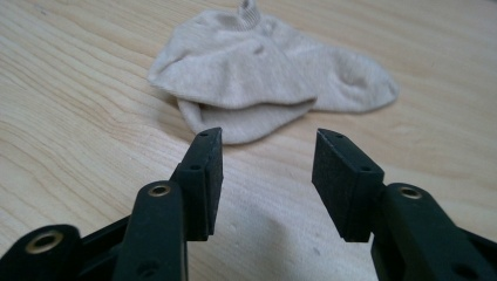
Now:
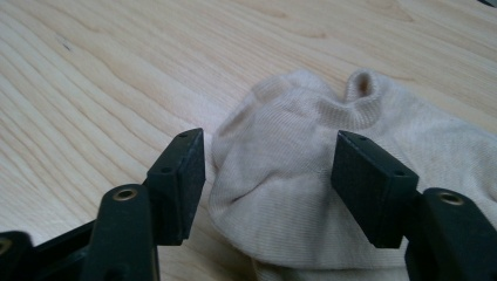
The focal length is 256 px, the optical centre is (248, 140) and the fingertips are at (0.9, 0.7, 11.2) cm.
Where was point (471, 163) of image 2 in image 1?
[332, 63]
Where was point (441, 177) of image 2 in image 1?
[312, 73]
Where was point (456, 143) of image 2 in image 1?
[321, 53]
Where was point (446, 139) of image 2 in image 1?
[314, 52]
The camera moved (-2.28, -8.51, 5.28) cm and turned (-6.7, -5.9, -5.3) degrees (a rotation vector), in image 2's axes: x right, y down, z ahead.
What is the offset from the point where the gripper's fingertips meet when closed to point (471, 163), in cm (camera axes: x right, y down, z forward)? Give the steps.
Same point in image 1: (332, 63)
Lens distortion: small
Without the rotation = (332, 63) rotated by (6.7, 5.9, 5.3) degrees = (376, 35)
Shift in y = 35 - 163 = -128 px
Pixels from centre = 35 - 140 = -105 px
Depth = (focal length * move down - pixels from centre * move ahead) / shift = (256 * (-8.51) - (-105) * 5.28) / (-128) = (-2178.56 - (-554.4)) / (-128) = -1624.16 / (-128) = 12.7 cm
Right of the camera = (x - centre x) * depth / focal length = (471 - 248) * 12.7 / 256 = 11.1 cm
Down from the camera = (y - centre y) * depth / focal length = (163 - 140) * 12.7 / 256 = 1.1 cm
Offset = (right, down, depth) - fingertips = (11.1, 1.1, 12.7) - (0.9, 0.7, 11.2) = (10.2, 0.4, 1.5) cm
Would closing now pinch that exact spot? no
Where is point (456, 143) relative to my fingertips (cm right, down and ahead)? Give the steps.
Same point in image 1: (321, 53)
Lens distortion: small
Without the rotation = (321, 53) rotated by (6.7, 5.9, 5.3) degrees = (365, 23)
Shift in y = 23 - 143 = -120 px
Pixels from centre = 23 - 140 = -117 px
Depth = (focal length * move down - pixels from centre * move ahead) / shift = (256 * (-8.51) - (-117) * 5.28) / (-120) = (-2178.56 - (-617.76)) / (-120) = -1560.8 / (-120) = 13.0 cm
Right of the camera = (x - centre x) * depth / focal length = (456 - 248) * 13.0 / 256 = 10.6 cm
Down from the camera = (y - centre y) * depth / focal length = (143 - 140) * 13.0 / 256 = 0.2 cm
Offset = (right, down, depth) - fingertips = (10.6, 0.2, 13.0) - (0.9, 0.7, 11.2) = (9.7, -0.5, 1.8) cm
Would closing now pinch that exact spot? no
